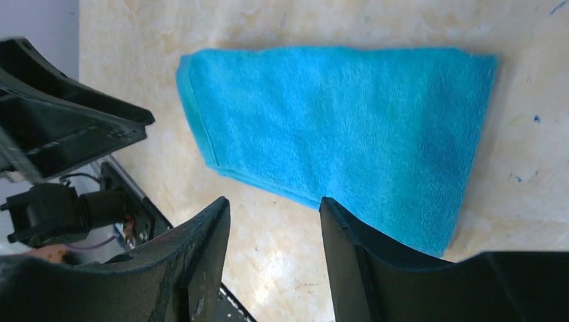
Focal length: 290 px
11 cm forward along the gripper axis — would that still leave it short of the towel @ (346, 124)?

no

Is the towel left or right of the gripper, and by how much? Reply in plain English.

Roughly 4.7 cm to the right for the towel.

